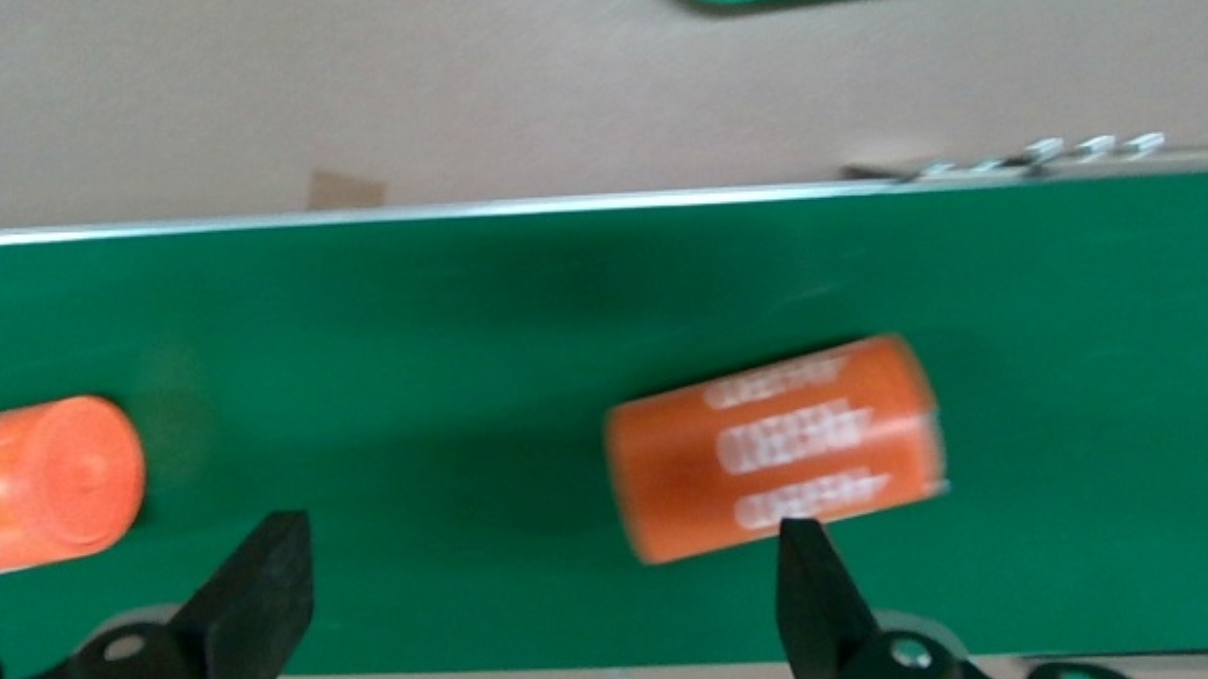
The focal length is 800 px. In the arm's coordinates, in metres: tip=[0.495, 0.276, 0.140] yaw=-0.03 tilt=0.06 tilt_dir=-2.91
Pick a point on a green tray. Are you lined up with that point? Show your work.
Green tray: pixel (404, 377)
Going straight down, the gripper lands at: (580, 412)
Gap right in the image ~ -0.053 m
Gap up in the image ~ 0.010 m
Image right, in the arm's axes = (cos(yaw), sin(yaw)) = (cos(-0.03), sin(-0.03)) = (1.000, -0.030)
Image up, in the arm's axes = (-sin(yaw), cos(yaw)) = (0.030, 1.000)
Move = gap right * image right + gap up * image up = -0.053 * (1.000, -0.030) + 0.010 * (0.030, 1.000) = (-0.053, 0.012) m
New position = tip + move = (0.495, 0.276) + (-0.053, 0.012) = (0.442, 0.288) m
Distance to move = sqrt((-0.053)**2 + 0.012**2) = 0.054 m
Lined up (within 0.02 m)? 0.054 >= 0.02, so no
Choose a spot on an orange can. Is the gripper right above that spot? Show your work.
Orange can: pixel (44, 482)
Going straight down, the gripper lands at: (580, 412)
Gap right in the image ~ -0.147 m
Gap up in the image ~ -0.010 m
Image right, in the arm's axes = (cos(yaw), sin(yaw)) = (cos(-0.03), sin(-0.03)) = (1.000, -0.030)
Image up, in the arm's axes = (-sin(yaw), cos(yaw)) = (0.030, 1.000)
Move = gap right * image right + gap up * image up = -0.147 * (1.000, -0.030) + (-0.010) * (0.030, 1.000) = (-0.147, -0.006) m
New position = tip + move = (0.495, 0.276) + (-0.147, -0.006) = (0.348, 0.270) m
Distance to move = sqrt((-0.147)**2 + (-0.006)**2) = 0.147 m
Lined up (within 0.02 m)? 0.147 >= 0.02, so no
